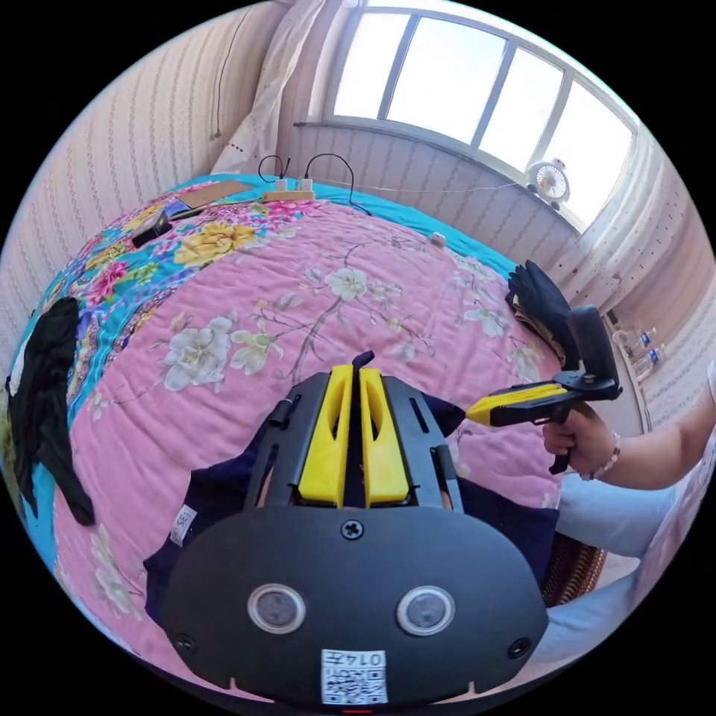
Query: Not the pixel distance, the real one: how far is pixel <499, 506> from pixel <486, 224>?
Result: Going straight from pixel <499, 506> to pixel <486, 224> covers 59.6 in.
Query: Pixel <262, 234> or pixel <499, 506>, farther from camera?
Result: Of pixel <262, 234> and pixel <499, 506>, the more remote from the camera is pixel <262, 234>.
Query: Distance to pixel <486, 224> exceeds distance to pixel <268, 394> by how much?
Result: From the camera, pixel <486, 224> is more distant than pixel <268, 394> by 30.5 in.
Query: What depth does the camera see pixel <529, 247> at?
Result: The camera's distance to pixel <529, 247> comes out to 38.6 in.
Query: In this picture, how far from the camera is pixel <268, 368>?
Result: The distance from the camera to pixel <268, 368> is 10.6 in.
